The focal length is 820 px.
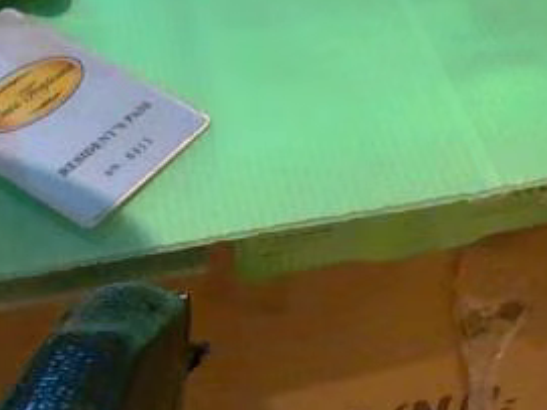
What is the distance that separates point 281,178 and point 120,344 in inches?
5.58

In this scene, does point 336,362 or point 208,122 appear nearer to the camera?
point 208,122

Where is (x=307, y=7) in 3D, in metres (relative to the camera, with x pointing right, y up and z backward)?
(0.011, 0.062, -0.260)

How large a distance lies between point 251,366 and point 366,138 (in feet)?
0.697

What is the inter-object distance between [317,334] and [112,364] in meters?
0.325

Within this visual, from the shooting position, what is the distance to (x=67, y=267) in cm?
20.1

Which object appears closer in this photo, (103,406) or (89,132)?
(103,406)

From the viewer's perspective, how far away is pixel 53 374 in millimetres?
70

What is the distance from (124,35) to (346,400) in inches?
10.94

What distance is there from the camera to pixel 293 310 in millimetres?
370

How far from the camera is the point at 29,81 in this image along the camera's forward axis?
0.778ft

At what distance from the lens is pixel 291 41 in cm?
24.9

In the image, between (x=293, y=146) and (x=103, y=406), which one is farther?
(x=293, y=146)

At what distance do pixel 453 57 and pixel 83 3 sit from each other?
0.385ft

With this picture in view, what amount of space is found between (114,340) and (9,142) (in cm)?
15.8

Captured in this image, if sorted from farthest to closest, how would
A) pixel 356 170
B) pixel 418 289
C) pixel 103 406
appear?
pixel 418 289 > pixel 356 170 > pixel 103 406

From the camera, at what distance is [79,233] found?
0.676ft

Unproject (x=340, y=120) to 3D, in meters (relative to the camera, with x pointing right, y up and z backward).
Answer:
(0.019, 0.023, -0.228)

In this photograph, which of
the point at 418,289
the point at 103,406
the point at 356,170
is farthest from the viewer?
the point at 418,289

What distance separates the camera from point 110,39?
253mm

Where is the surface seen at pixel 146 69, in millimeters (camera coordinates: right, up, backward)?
(-37, 39, -243)

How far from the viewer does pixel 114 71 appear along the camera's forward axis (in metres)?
0.240

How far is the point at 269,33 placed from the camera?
252 mm
